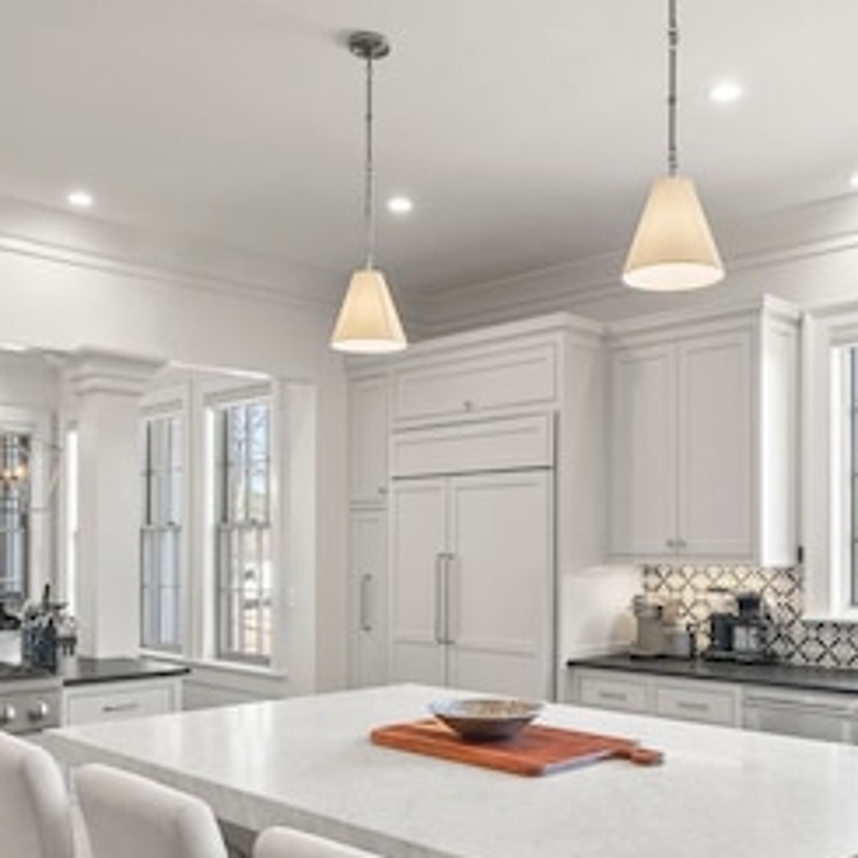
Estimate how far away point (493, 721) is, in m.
2.660
